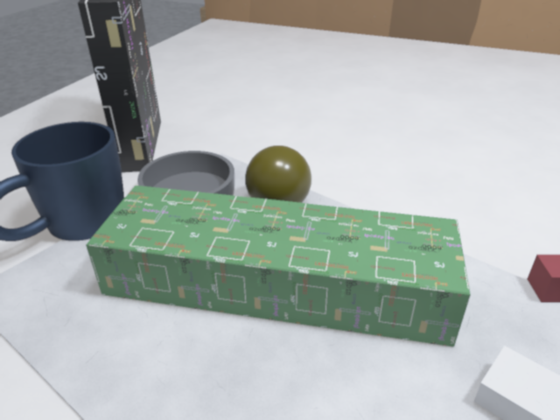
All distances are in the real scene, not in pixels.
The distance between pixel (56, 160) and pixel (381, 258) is 11.2 inches.
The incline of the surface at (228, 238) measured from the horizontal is 0 degrees.
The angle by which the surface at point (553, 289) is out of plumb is 0 degrees.
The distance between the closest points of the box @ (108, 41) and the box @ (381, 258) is 4.1 inches.
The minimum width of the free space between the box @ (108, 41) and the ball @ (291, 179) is 4.6 inches.
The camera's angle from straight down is 54 degrees.
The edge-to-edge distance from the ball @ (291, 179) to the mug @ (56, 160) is 4.0 inches.
